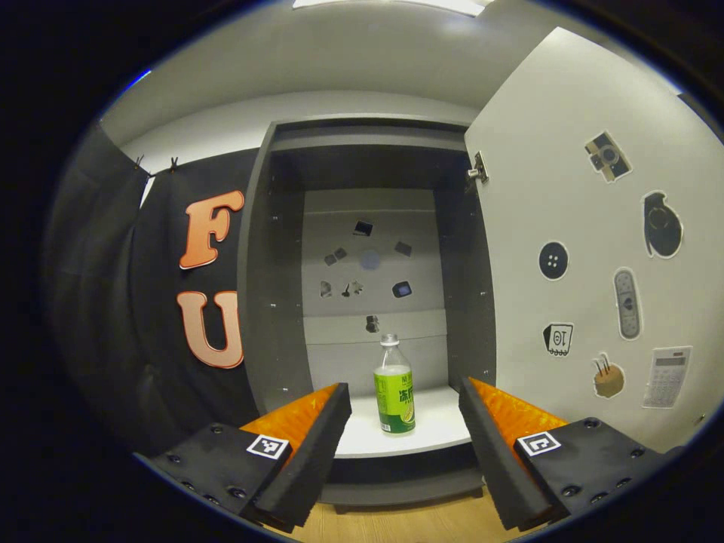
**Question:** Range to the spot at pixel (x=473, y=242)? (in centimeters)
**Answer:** approximately 39.3 centimeters

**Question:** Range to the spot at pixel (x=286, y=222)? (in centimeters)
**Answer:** approximately 48.3 centimeters

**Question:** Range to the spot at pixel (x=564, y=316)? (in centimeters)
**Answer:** approximately 16.4 centimeters

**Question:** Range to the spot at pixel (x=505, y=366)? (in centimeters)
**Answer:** approximately 26.0 centimeters

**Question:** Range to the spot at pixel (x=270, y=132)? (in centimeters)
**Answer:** approximately 33.9 centimeters

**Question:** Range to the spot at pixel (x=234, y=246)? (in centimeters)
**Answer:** approximately 77.7 centimeters

